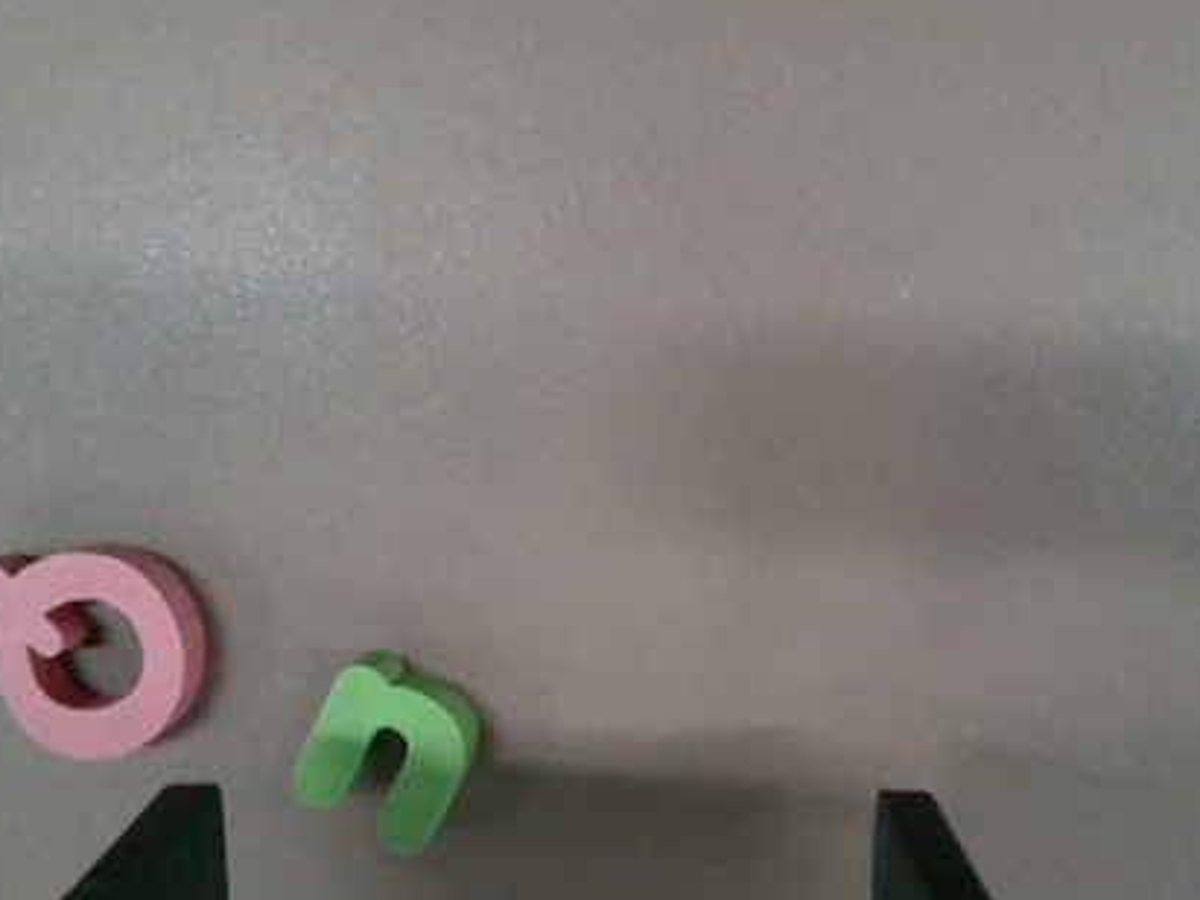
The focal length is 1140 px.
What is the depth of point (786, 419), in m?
0.167
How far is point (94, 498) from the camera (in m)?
0.180
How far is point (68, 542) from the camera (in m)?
0.181
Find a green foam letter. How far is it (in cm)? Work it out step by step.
Position in the image: (381, 693)
Endpoints: (319, 713), (461, 788)
Size in pixels = sqrt((461 - 319)^2 + (788 - 713)^2) = 161 px
Physical size: about 2.4 cm
Depth = focal length * physical size / size in pixels = 1140 * 2.4 / 161 = 17.0 cm
